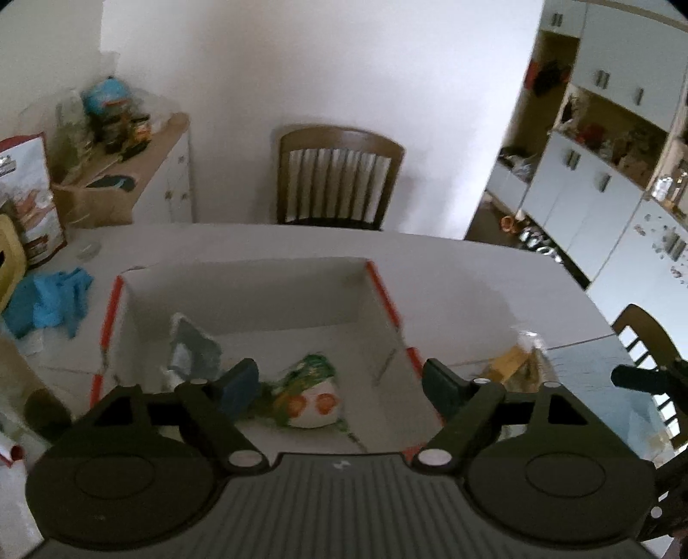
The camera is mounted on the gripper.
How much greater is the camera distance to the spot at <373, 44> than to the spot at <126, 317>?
579 mm
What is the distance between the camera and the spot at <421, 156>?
1188 mm
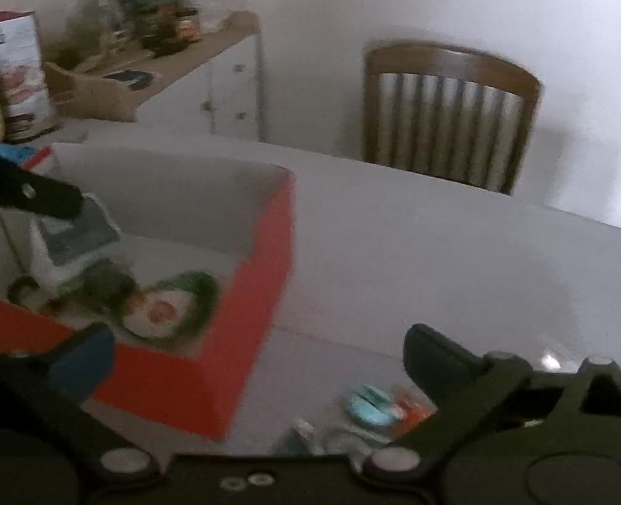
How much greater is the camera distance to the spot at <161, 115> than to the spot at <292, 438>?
487 mm
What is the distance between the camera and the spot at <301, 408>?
334 mm
